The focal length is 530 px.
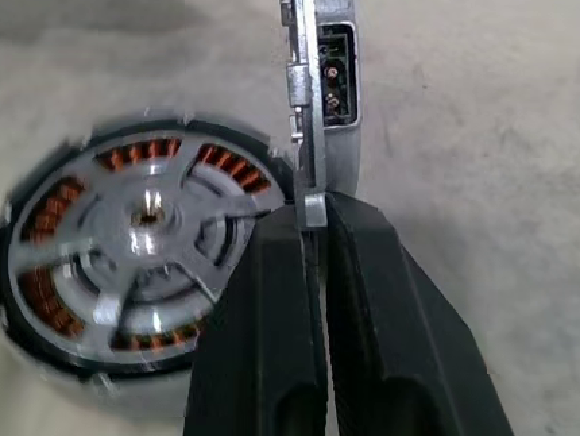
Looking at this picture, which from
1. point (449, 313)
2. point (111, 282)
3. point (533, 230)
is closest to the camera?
point (449, 313)

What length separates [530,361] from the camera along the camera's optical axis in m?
0.150

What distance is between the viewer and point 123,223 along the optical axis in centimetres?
13.6

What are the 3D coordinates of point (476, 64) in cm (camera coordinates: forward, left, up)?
(22.0, -7.7, 6.4)

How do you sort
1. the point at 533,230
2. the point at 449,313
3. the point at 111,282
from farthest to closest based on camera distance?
1. the point at 533,230
2. the point at 111,282
3. the point at 449,313

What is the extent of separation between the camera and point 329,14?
0.097 metres

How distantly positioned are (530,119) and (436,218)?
62 millimetres

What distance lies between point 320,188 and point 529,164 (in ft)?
0.414

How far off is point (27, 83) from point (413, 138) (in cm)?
15.7

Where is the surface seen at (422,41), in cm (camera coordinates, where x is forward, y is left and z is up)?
(23.1, -5.8, 7.7)

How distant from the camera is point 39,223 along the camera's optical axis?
0.136m

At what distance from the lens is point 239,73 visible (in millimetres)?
217

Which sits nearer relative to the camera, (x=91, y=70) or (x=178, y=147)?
(x=178, y=147)

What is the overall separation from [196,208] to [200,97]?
0.082m

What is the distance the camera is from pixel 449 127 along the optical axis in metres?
0.199

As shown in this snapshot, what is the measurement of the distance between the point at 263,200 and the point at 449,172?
0.076 meters

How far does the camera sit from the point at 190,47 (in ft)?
0.751

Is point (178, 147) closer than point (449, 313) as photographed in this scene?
No

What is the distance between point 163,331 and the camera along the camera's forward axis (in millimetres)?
128

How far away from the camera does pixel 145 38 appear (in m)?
0.233

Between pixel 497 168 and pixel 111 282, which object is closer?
pixel 111 282

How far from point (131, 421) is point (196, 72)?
13.9cm

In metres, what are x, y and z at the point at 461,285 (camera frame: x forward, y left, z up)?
(0.162, -0.051, -0.020)
